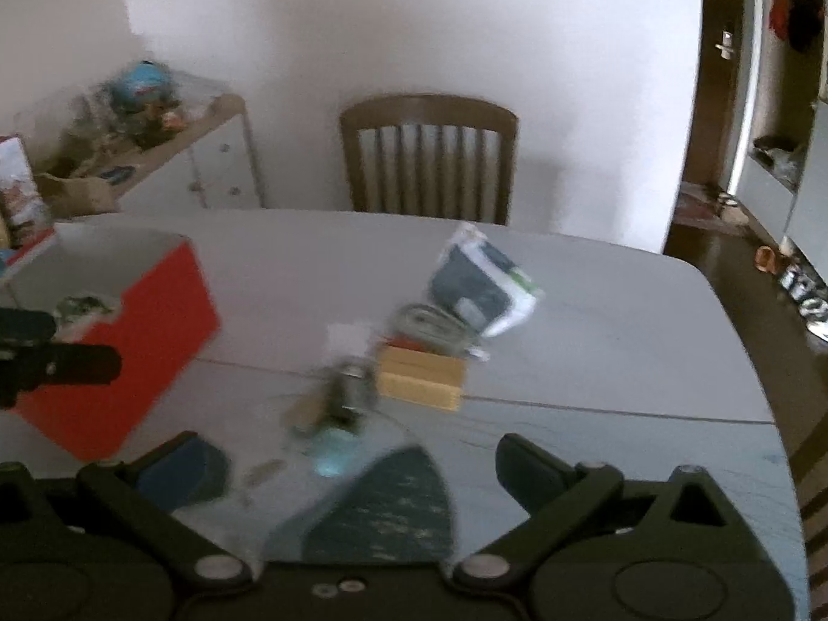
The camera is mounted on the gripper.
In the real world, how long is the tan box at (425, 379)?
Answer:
0.07 m
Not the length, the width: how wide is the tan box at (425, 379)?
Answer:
0.04 m
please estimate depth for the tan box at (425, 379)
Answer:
0.34 m
